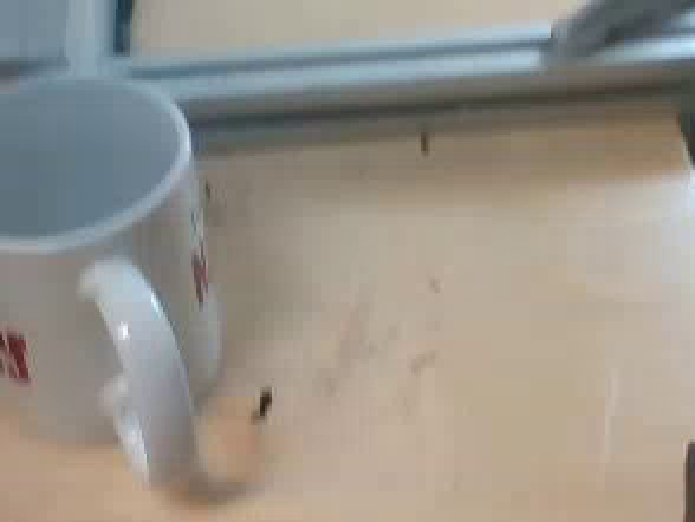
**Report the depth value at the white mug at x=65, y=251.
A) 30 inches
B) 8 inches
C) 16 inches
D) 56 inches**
C)

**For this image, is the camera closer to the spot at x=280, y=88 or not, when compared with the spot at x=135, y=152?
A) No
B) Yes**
A)

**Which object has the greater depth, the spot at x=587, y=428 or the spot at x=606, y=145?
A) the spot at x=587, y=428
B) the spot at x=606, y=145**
B)

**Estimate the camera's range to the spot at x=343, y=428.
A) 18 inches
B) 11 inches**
A)

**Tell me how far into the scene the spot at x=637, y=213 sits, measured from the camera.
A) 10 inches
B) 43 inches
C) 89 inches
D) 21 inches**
D)

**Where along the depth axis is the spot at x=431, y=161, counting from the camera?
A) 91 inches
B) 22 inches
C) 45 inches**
B)

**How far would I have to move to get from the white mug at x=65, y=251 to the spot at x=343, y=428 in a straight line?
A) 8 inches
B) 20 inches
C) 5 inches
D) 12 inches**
C)

